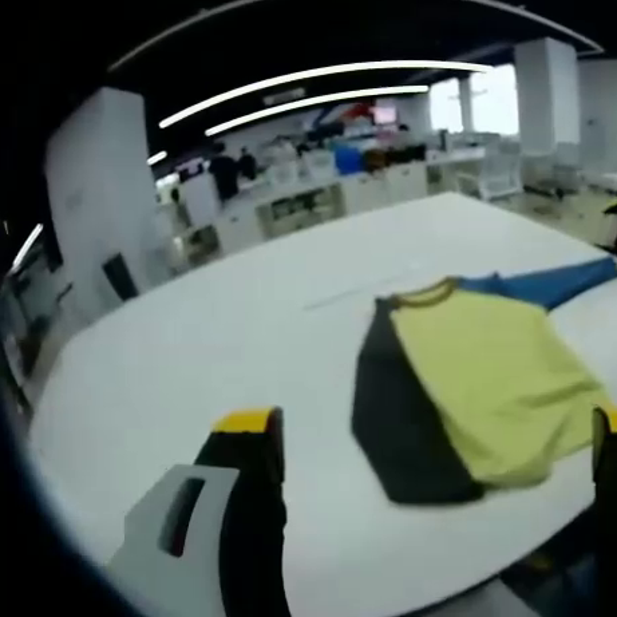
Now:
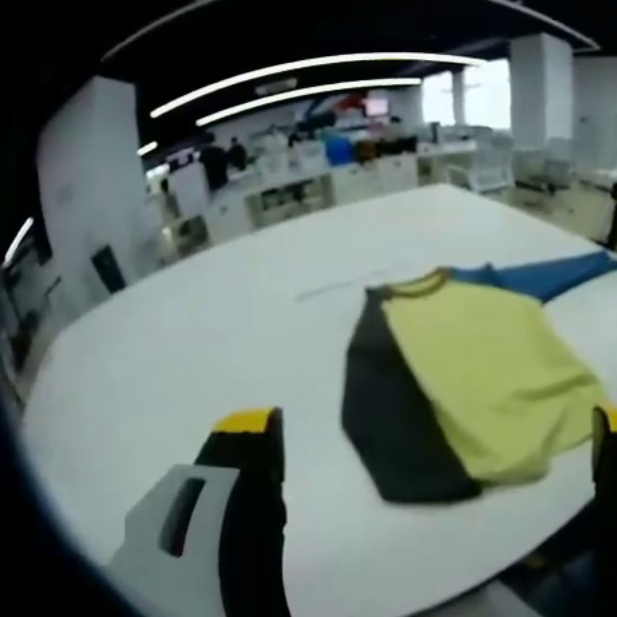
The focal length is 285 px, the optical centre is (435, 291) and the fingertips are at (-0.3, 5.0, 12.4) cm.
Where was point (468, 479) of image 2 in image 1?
[471, 482]
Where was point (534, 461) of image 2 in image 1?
[536, 464]
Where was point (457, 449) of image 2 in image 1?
[460, 452]
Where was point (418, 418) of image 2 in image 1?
[424, 423]
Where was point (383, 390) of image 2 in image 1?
[391, 396]
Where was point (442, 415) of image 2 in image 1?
[447, 420]
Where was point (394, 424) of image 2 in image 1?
[401, 429]
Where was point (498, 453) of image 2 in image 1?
[501, 456]
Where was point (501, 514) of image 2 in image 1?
[503, 515]
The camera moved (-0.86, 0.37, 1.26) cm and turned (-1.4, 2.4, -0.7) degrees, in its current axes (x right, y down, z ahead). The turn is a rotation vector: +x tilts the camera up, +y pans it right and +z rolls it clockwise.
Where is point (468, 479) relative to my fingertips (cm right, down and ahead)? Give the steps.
Match in image 1: (471, 482)
Lens distortion: noticeable, but triangulation still works here
Corrected for the turn = (471, 482) rotated by (1.4, -2.4, 0.7) degrees = (456, 472)
Parallax in x = 456 − 468 = -12 px
Pixels from centre = 456 − 435 = 21 px
Depth = (focal length × move right − pixels from centre × move ahead) ÷ parallax = (285 × (-0.86) − 21 × 1.26) ÷ (-12) = (-245.1 − 26.46) ÷ (-12) = -271.56 ÷ (-12) = 22.6 cm
Right of the camera ≈ 3.1 cm
Down from the camera ≈ 17.8 cm
From the fingertips = (right, down, depth) − fingertips = (3.1, 17.8, 22.6) − (-0.3, 5.0, 12.4) = (3.4, 12.8, 10.2) cm
Would the fingertips close on that exact spot? no
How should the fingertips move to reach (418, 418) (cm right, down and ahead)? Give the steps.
Match in image 1: (424, 423)
Lens distortion: small
Corrected for the turn = (424, 423) rotated by (1.4, -2.4, 0.7) degrees = (411, 415)
Parallax in x = 411 − 418 = -7 px, too small to triangulate
Depth by eye ≈ 30.7 cm
Right of the camera ≈ -2.1 cm
Down from the camera ≈ 14.6 cm
From the fingertips = (right, down, depth) − fingertips = (-2.1, 14.6, 30.7) − (-0.3, 5.0, 12.4) = (-1.8, 9.6, 18.3) cm
Would the fingertips close on that exact spot? no
